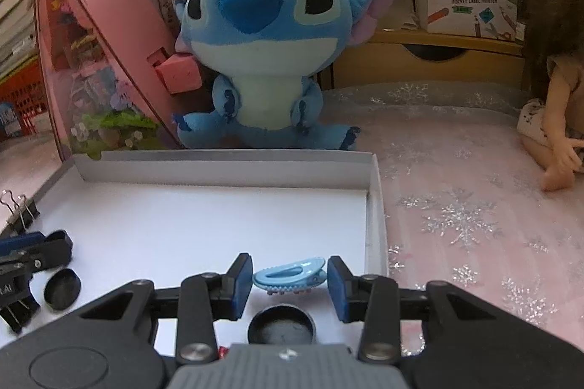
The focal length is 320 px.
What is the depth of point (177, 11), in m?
0.282
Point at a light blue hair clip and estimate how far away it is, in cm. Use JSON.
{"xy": [291, 276], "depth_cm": 15.2}
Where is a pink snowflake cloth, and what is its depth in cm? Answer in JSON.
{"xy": [483, 221], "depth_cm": 19.6}
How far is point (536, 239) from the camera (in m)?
0.174
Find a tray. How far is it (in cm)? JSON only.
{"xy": [226, 159], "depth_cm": 24.4}
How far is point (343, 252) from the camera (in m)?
0.192
